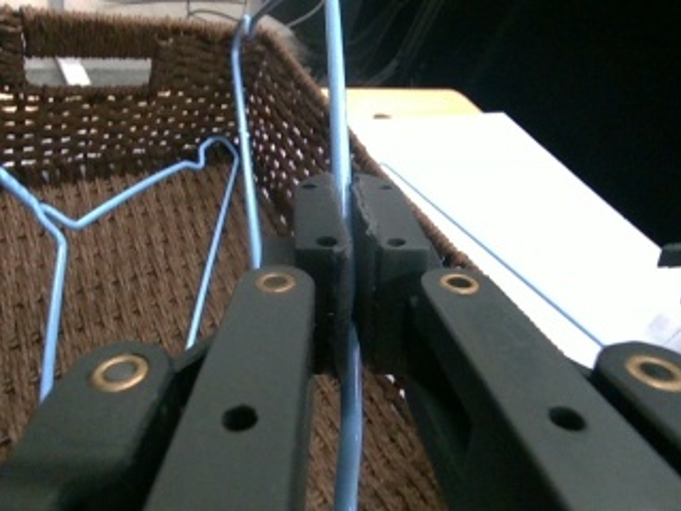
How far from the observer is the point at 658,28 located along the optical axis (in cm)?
109.3

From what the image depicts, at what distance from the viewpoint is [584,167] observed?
1.262 m

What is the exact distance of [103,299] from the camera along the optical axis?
0.900 ft

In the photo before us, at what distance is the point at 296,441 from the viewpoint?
1.98 inches

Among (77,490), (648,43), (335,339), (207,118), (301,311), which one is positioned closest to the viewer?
(77,490)

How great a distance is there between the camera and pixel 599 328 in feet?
1.557

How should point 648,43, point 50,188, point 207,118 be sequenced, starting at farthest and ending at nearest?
point 648,43, point 207,118, point 50,188

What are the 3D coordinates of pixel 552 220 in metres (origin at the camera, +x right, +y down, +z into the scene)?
(0.265, -0.044, 0.597)

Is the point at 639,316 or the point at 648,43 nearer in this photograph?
the point at 639,316

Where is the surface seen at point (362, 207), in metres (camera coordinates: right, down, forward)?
(0.005, -0.011, 0.103)

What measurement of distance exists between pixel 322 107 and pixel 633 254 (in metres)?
0.503

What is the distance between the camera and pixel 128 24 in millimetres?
282

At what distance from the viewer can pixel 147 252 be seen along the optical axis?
31.0 cm

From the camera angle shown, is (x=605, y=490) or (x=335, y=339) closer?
(x=605, y=490)

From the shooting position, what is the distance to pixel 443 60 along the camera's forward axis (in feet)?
5.074

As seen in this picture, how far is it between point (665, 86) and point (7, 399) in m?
1.345

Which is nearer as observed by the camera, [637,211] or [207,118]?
[207,118]

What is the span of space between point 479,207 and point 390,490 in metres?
0.362

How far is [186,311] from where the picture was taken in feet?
0.958

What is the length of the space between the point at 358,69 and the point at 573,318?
5.120 feet

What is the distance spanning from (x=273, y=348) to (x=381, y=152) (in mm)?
500

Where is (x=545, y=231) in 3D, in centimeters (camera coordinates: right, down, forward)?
(24.5, -3.0, 57.0)

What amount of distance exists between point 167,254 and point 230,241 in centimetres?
5.1
